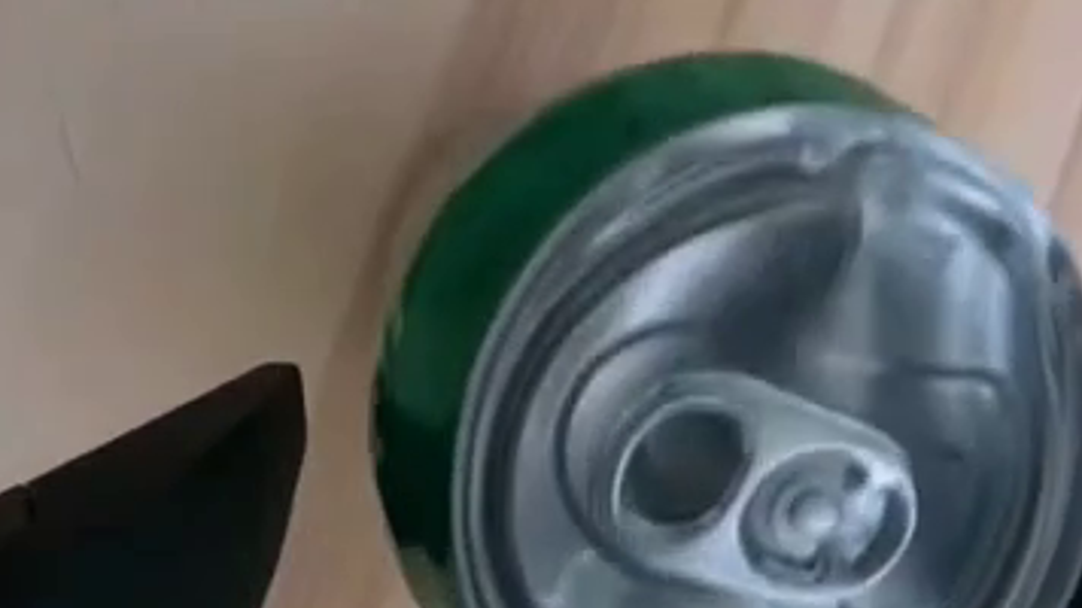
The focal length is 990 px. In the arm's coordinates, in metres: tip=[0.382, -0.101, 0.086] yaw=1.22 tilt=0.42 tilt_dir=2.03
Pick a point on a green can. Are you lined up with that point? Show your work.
Green can: pixel (743, 414)
Going straight down, the gripper lands at: (660, 394)
Gap right in the picture ≈ -0.007 m (as if seen from straight overhead; perspective puts the point's pixel right of the landing spot)
Gap up in the picture ≈ 0.006 m (as if seen from straight overhead; perspective puts the point's pixel below the landing spot)
Picture right, in the arm's axes = (cos(yaw), sin(yaw)) = (cos(1.22), sin(1.22)) = (0.344, 0.939)
Picture up, in the arm's axes = (-sin(yaw), cos(yaw)) = (-0.939, 0.344)
Move = gap right × picture right + gap up × picture up = -0.007 × (0.344, 0.939) + 0.006 × (-0.939, 0.344) = (-0.008, -0.005) m
Goal = tip + move = (0.382, -0.101) + (-0.008, -0.005) = (0.374, -0.106) m
Length of the move = √((-0.008)² + (-0.005)²) = 0.009 m
Lined up (within 0.02 m)? 0.009 < 0.02, so yes
